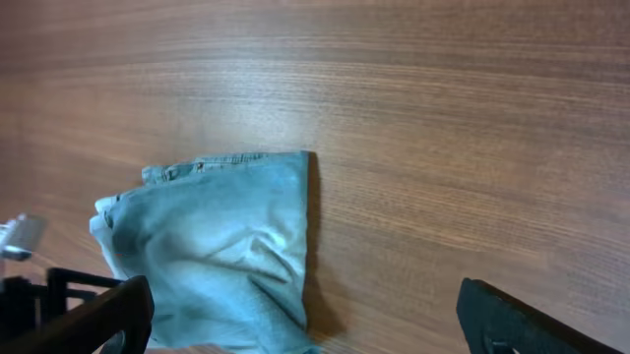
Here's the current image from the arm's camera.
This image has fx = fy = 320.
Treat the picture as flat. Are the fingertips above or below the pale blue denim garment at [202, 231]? below
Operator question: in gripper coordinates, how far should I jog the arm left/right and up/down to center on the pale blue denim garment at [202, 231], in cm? left: 13.3 centimetres / down: 14.8 centimetres
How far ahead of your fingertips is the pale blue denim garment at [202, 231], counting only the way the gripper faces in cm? approximately 24.6 centimetres
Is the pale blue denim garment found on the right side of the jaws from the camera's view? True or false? false
